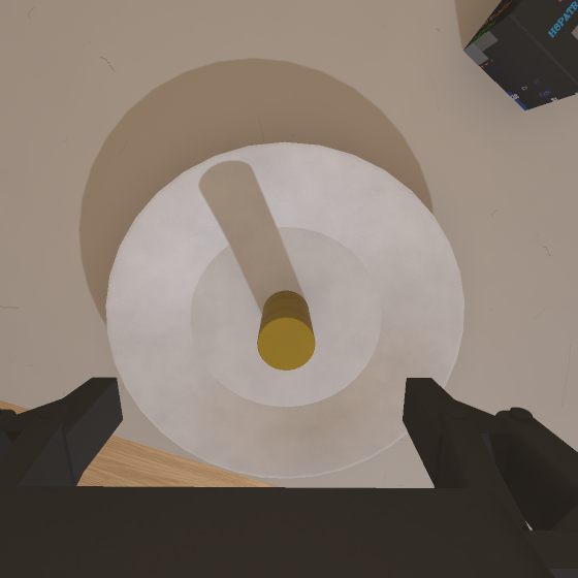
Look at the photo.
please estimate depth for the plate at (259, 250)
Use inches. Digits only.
10.2

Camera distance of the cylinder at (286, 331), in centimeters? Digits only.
21.4

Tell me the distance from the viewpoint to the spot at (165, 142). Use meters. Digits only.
0.242

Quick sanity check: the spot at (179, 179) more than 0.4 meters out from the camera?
No.

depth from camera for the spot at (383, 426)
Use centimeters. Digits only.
28.4

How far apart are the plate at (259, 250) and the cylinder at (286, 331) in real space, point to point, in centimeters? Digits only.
7.3

